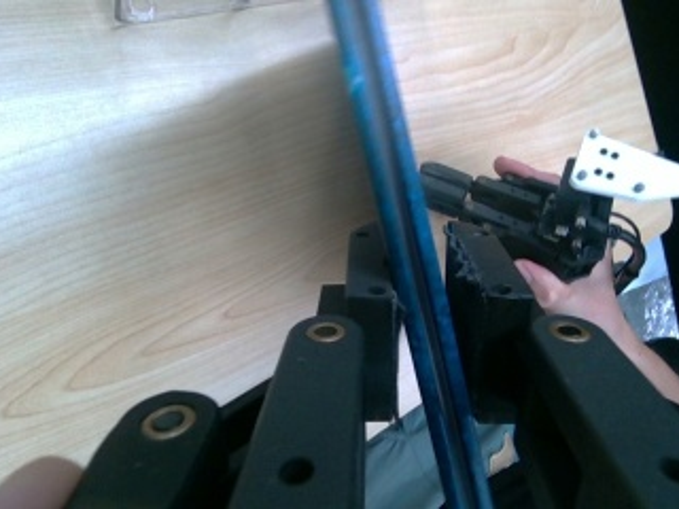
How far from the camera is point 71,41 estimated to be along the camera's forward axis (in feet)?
0.865

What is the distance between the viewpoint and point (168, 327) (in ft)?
0.918

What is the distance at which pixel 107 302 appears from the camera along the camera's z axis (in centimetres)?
26.6

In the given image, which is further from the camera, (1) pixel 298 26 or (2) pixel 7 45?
(1) pixel 298 26

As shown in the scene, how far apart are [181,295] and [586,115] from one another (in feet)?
1.449

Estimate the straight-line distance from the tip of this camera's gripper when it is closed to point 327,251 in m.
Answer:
0.220

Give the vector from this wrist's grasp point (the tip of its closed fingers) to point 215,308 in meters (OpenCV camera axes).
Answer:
(-0.095, 0.032, 0.182)

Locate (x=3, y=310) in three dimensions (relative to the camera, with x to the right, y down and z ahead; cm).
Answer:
(-17.0, 2.9, 24.5)

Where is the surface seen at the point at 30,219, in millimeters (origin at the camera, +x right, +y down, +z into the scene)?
(-160, -18, 251)

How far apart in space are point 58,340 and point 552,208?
1.012 feet

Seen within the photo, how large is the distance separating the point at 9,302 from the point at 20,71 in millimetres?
121

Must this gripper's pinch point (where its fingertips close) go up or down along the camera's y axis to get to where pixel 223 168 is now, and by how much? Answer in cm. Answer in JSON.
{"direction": "up", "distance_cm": 5.7}

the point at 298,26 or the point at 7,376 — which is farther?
the point at 298,26

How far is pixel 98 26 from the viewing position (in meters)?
0.270

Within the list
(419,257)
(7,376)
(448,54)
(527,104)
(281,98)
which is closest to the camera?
(419,257)

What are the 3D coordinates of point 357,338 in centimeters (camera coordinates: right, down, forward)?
(0.3, 1.3, 7.2)

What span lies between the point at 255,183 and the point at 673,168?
258mm

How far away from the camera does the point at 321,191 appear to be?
328 mm

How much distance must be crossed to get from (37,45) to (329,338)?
0.273 metres

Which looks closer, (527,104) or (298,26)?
(298,26)

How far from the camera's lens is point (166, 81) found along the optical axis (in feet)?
0.933

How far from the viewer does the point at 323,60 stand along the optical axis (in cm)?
33.2

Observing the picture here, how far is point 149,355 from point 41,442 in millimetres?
65

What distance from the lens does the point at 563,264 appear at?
0.294 meters

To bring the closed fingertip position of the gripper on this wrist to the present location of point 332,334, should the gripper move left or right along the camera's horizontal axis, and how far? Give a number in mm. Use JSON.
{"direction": "left", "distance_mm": 19}

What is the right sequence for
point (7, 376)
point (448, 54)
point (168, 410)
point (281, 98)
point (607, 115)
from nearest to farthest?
point (168, 410) → point (7, 376) → point (281, 98) → point (448, 54) → point (607, 115)

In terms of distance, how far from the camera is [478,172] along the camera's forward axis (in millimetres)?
399
